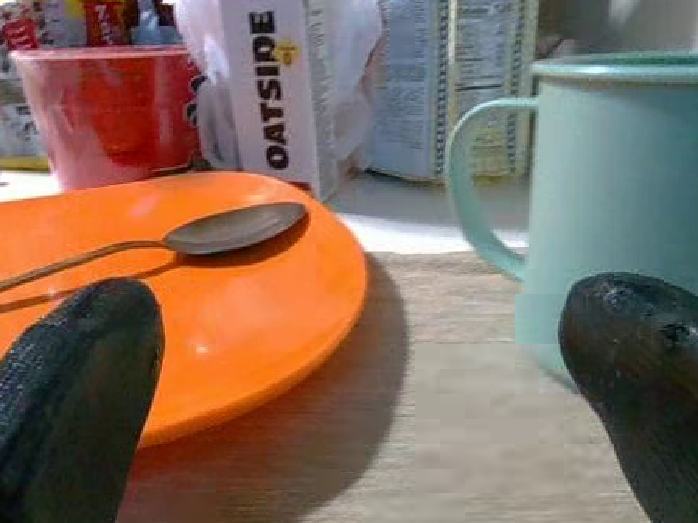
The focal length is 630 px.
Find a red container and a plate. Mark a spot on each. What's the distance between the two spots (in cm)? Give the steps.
Red container: at (114, 106), depth ≈ 34.1 cm
Plate: at (265, 335), depth ≈ 17.9 cm
Offset in the image plane ≈ 14.2 cm
Depth offset = 34.1 - 17.9 = 16.2 cm
Straight-line distance = √(offset in the image plane² + depth offset²) = √(14.2² + 16.2²) = 21.5 cm
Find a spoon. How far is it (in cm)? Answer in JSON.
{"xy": [244, 226], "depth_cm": 25.5}
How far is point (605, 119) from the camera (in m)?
0.134
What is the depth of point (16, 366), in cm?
6.7
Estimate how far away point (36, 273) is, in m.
0.216
